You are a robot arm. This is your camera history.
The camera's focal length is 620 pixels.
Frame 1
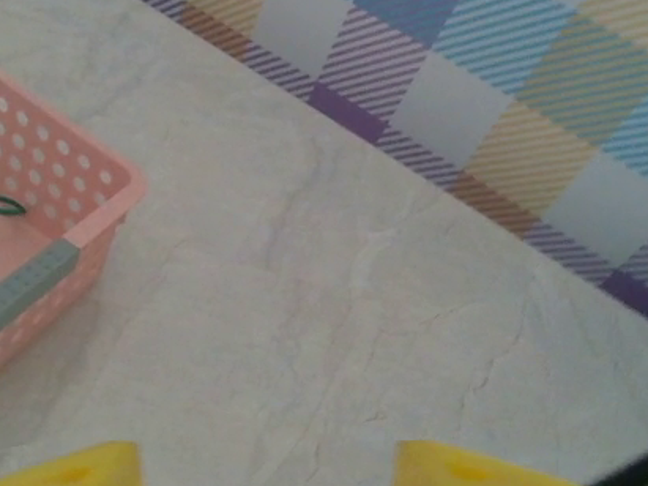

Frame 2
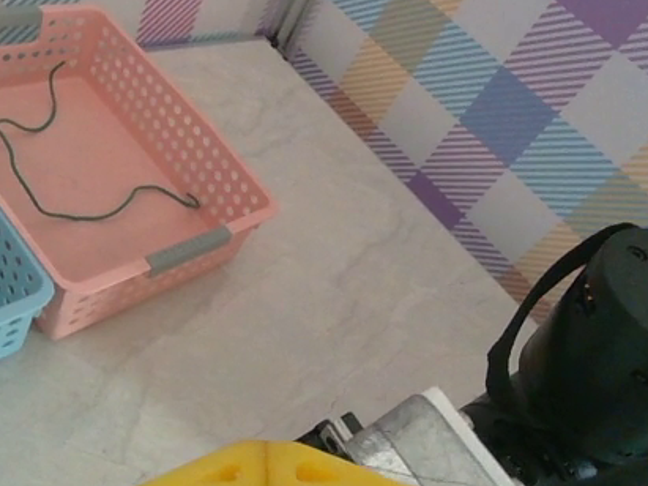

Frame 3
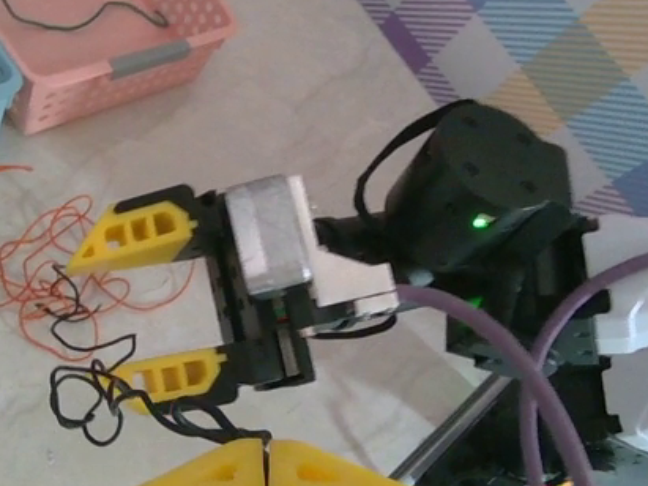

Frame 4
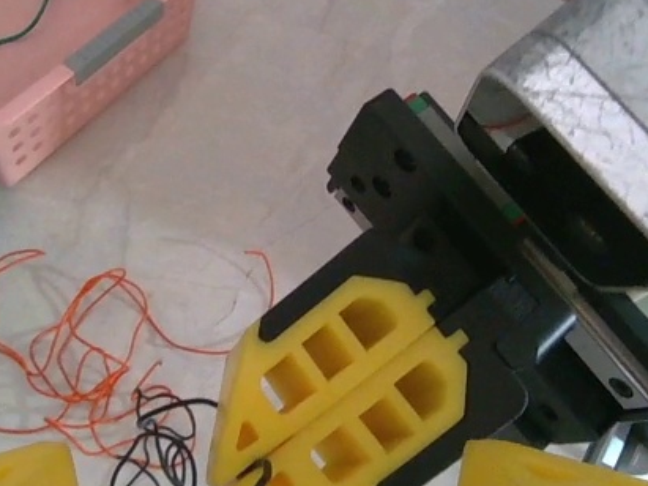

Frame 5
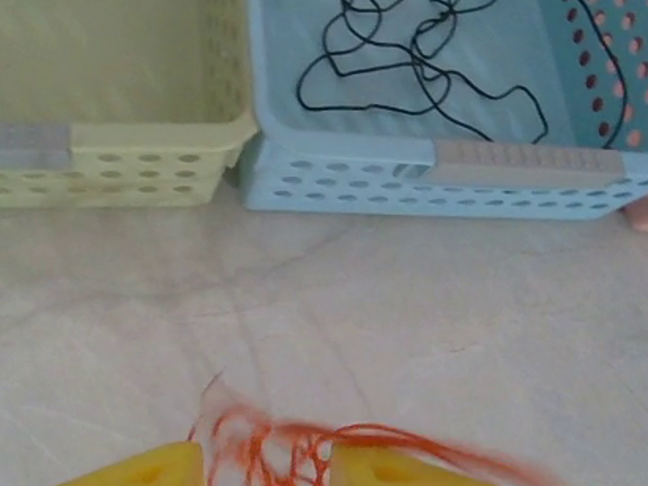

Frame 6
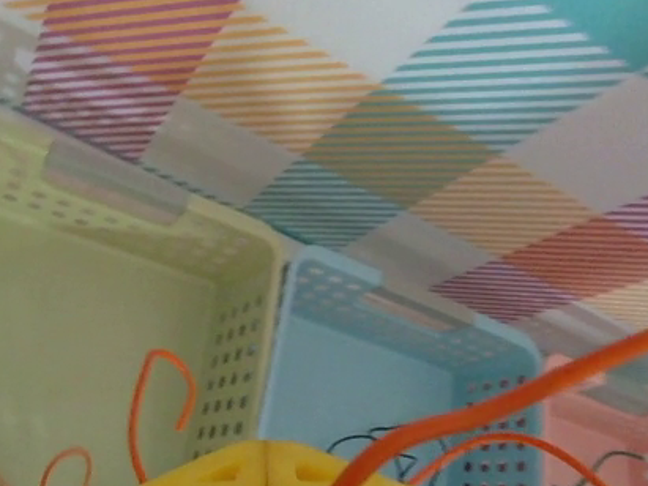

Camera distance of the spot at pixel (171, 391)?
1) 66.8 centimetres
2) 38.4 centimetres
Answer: 2)
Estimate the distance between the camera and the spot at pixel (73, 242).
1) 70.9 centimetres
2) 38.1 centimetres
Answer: 2)
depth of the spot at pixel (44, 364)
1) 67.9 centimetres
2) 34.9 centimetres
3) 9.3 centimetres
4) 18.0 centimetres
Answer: 2)
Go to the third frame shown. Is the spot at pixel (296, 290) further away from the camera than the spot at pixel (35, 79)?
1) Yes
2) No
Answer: 2)
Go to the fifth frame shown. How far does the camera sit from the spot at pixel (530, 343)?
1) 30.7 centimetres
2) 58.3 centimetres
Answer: 1)
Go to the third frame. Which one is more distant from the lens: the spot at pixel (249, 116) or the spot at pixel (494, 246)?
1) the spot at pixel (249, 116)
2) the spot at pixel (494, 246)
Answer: 1)
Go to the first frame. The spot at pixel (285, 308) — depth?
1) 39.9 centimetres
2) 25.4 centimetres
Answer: 1)
